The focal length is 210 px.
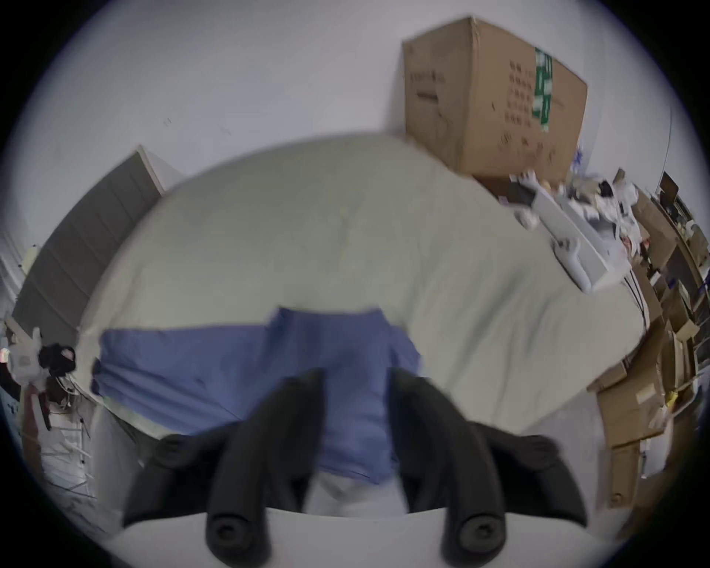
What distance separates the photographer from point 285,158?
70.7 centimetres

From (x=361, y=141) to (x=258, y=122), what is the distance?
1.761 feet

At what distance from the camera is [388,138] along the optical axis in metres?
0.808

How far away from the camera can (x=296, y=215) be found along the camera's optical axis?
0.431 m

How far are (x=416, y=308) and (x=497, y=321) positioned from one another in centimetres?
12.1

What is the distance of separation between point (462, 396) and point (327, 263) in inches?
10.64

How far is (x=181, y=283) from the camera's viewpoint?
0.338 m

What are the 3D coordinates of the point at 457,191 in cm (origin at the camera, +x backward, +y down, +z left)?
(-46.8, -24.1, -26.6)

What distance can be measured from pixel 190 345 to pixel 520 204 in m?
0.807

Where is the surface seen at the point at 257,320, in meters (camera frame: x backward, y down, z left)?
(-0.279, 0.051, 0.140)

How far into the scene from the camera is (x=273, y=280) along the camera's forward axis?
0.322m

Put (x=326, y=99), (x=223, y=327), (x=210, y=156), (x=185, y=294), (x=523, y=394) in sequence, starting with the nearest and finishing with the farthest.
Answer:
(x=523, y=394), (x=223, y=327), (x=185, y=294), (x=326, y=99), (x=210, y=156)

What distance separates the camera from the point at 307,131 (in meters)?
0.858

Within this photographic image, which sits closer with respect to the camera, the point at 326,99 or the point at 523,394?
the point at 523,394

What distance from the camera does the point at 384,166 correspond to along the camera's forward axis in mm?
568

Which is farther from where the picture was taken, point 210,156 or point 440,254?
point 210,156

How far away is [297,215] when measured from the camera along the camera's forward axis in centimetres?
42.9

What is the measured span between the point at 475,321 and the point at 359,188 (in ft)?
1.302

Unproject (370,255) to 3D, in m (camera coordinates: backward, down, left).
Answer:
(-0.340, -0.047, -0.025)

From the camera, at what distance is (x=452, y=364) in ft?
0.733

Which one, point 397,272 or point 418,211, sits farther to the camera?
point 418,211

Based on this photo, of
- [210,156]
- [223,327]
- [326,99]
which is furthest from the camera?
[210,156]

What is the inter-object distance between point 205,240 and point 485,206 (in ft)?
2.240
